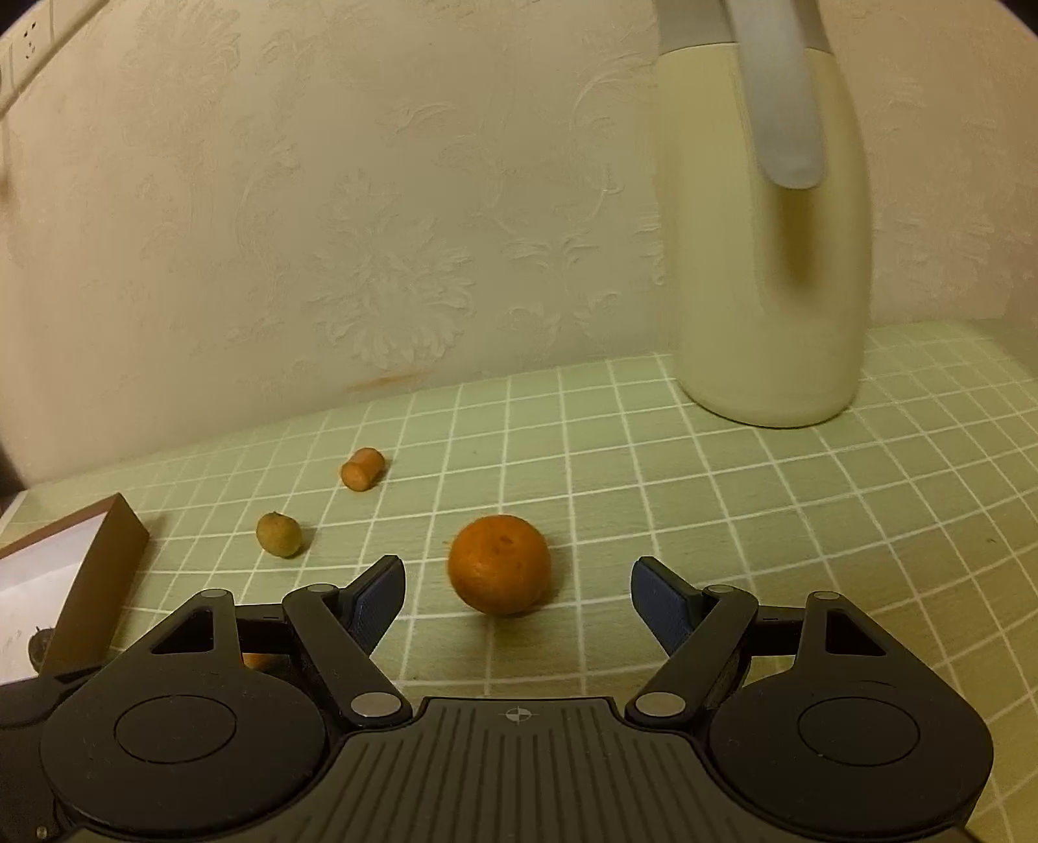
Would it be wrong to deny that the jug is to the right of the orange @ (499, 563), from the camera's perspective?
yes
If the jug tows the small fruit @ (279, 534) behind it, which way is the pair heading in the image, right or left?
right
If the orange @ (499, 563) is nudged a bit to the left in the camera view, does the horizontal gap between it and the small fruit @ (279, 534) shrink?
yes
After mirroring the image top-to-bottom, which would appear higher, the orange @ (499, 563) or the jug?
the orange
